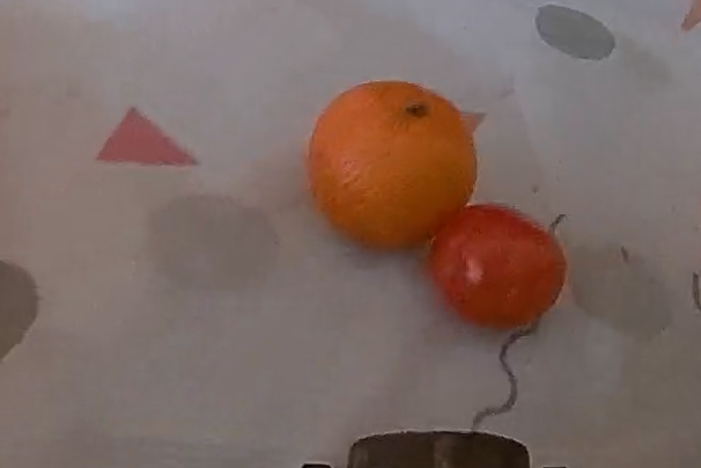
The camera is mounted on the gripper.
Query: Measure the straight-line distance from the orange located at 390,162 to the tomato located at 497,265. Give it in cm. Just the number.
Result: 3
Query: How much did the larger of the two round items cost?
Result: The photo doesn't show its price, so I can't tell.
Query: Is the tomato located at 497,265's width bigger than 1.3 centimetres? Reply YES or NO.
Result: YES.
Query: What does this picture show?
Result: It shows an orange and a red tomato side by side on a pale surface patterned with simple shapes.
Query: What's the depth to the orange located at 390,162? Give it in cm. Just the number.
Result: 15
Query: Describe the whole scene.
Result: An orange and a smaller red tomato sit touching each other on a pale surface. The surface is printed with gray rounded spots, reddish triangles and dark squiggly lines. Part of a dark object, probably the gripper, pokes in at the bottom edge.
